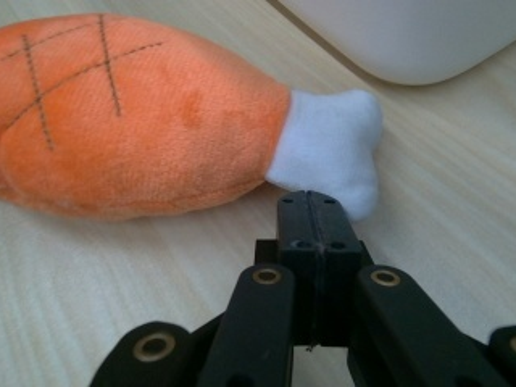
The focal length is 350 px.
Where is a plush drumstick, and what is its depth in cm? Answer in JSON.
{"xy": [104, 118], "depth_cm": 9.9}
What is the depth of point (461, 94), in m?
0.148
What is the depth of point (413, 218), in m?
0.126
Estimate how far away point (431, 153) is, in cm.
13.7
